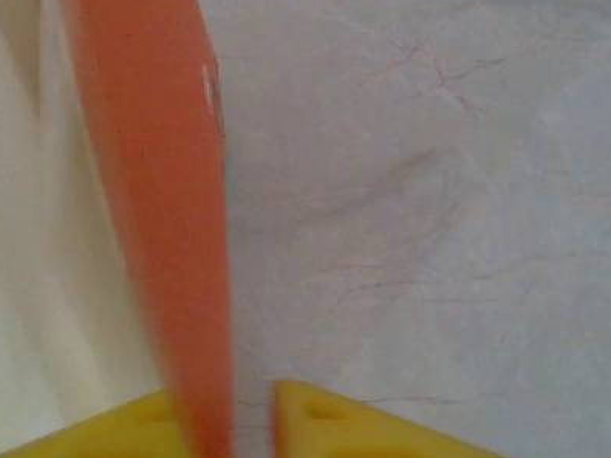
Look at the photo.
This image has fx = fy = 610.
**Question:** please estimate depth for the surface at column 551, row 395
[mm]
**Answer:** Roughly 182 millimetres from the viewpoint.

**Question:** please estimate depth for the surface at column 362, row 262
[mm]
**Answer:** Roughly 176 millimetres from the viewpoint.

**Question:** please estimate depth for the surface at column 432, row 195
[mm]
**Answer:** Roughly 183 millimetres from the viewpoint.

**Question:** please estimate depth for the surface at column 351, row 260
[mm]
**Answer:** Roughly 175 millimetres from the viewpoint.

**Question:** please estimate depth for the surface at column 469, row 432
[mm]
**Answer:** Roughly 175 millimetres from the viewpoint.

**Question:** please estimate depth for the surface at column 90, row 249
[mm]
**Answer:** Roughly 161 millimetres from the viewpoint.

